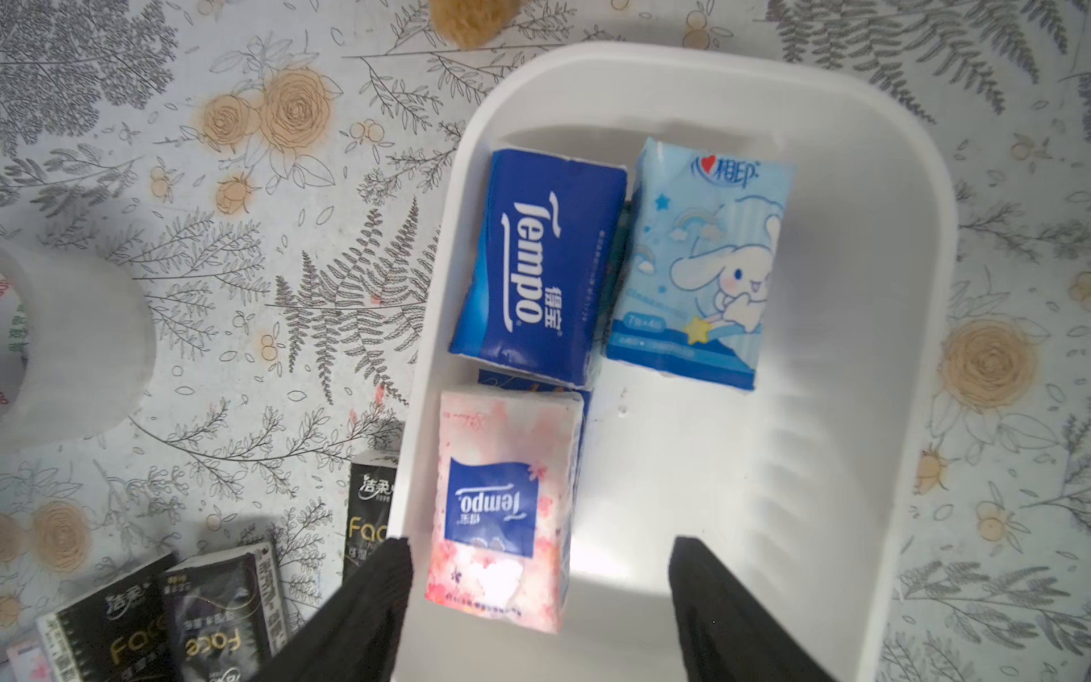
Q1. i need the depth for the pink packet at (502, 507)
Report lengths in cm. Return JSON.
A1. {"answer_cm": 13.1}

Q2. teleop here, will the dark blue packet at (540, 266) fit between the pads at 2 centimetres open? Return JSON.
A2. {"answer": false}

Q3. what depth is the box at
Report lengths in cm. Return JSON.
A3. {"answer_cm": 18.2}

Q4. How wide is the light blue packet at (702, 260) where the fingers would close on it? Report lengths in cm. Return JSON.
A4. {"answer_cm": 4.6}

Q5. Exceeds 7.9 centimetres in width: the pink packet at (502, 507)? Return JSON.
A5. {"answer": false}

Q6. Work out how far the light blue packet at (702, 260) is from the camera's viewpoint. Report lengths in cm. Return JSON.
A6. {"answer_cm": 12.6}

